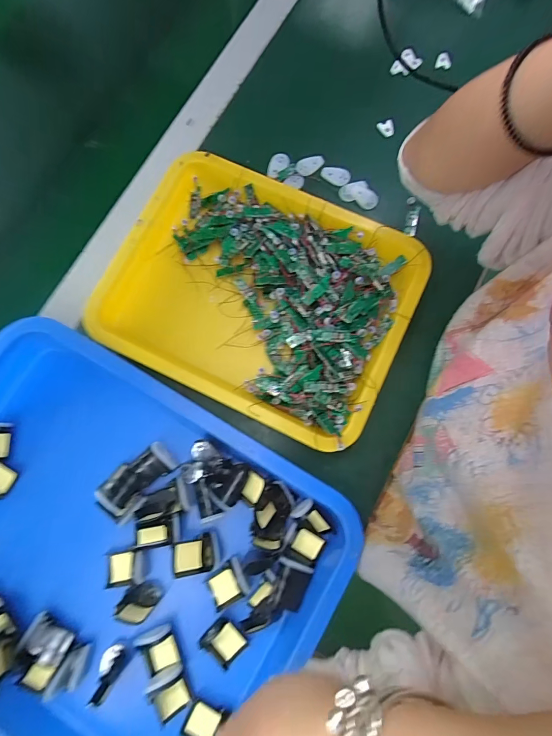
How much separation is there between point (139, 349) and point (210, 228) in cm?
16.8

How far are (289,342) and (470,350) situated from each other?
0.177 metres

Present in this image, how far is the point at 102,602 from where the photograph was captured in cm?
38.0

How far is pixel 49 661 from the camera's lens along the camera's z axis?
34.6 centimetres

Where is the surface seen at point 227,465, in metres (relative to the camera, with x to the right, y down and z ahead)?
(-0.052, 0.105, 0.392)

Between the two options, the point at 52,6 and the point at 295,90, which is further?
the point at 52,6

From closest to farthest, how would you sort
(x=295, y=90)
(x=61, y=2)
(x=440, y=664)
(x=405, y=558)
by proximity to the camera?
(x=440, y=664) < (x=405, y=558) < (x=295, y=90) < (x=61, y=2)

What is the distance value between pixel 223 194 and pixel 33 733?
0.572 meters

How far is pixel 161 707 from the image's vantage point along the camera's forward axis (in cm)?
35.0

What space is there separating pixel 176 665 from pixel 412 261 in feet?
1.578

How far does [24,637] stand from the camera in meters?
0.342

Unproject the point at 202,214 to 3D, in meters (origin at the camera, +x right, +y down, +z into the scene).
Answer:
(-0.091, -0.190, 0.449)

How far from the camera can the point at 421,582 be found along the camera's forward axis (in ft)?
0.815

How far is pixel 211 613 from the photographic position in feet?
1.199

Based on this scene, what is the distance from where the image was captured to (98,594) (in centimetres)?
38.3

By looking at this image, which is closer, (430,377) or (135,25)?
(430,377)

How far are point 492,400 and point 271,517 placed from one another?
9.08 inches

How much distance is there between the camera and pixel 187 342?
420 millimetres

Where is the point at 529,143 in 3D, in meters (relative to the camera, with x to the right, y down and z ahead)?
(0.147, -0.130, 0.210)

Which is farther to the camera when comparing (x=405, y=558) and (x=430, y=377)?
(x=430, y=377)

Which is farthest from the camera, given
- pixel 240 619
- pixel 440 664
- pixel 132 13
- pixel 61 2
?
pixel 132 13

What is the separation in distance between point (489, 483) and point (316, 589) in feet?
0.691

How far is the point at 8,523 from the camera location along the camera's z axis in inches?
15.22
